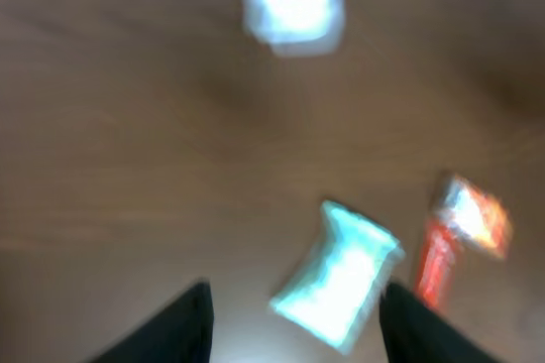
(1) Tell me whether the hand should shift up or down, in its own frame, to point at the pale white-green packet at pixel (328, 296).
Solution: down
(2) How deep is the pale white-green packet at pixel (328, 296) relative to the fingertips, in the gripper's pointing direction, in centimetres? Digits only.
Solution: 18.1
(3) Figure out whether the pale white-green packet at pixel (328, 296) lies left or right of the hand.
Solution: right
